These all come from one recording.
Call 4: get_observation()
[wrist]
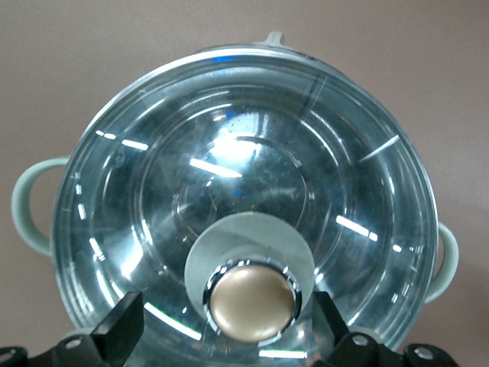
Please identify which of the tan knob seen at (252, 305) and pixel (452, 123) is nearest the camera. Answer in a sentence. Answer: It's the tan knob seen at (252, 305).
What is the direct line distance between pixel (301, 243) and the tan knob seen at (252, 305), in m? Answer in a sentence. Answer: I'd say 0.043 m.
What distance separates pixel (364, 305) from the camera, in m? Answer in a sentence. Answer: The camera is 0.208 m from pixel (364, 305).
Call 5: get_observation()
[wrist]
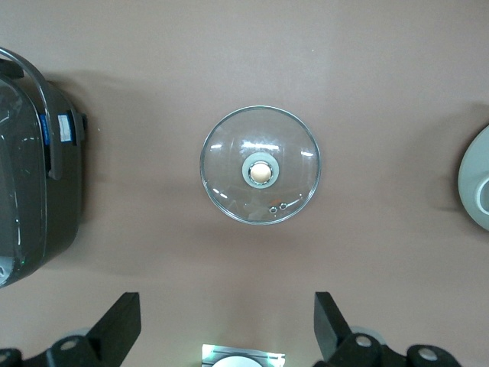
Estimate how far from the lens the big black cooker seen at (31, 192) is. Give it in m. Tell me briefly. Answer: Estimated at 0.442 m.
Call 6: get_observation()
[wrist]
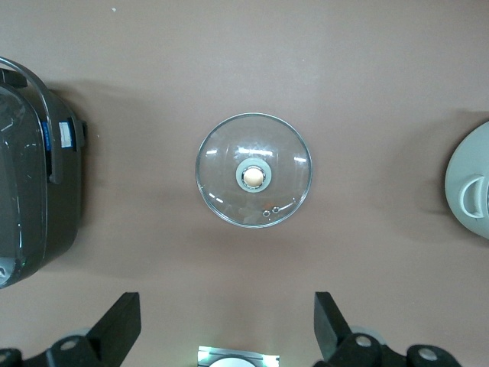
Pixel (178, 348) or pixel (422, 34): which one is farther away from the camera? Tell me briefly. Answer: Farther: pixel (178, 348)
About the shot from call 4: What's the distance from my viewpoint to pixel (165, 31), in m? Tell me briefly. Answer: Roughly 0.284 m from the viewpoint.
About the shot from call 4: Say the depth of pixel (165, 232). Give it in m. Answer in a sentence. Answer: Its depth is about 0.219 m.
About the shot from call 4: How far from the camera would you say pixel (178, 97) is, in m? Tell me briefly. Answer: About 0.180 m.
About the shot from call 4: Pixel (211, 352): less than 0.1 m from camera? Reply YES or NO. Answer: NO
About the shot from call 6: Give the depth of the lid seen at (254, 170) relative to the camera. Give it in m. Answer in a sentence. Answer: The lid seen at (254, 170) sits about 0.569 m away.
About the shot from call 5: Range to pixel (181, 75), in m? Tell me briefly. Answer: Depth: 0.556 m.
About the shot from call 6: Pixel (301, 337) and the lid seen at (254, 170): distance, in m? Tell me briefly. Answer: approx 0.414 m
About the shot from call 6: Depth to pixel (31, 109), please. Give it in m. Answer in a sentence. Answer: Its depth is about 0.457 m.
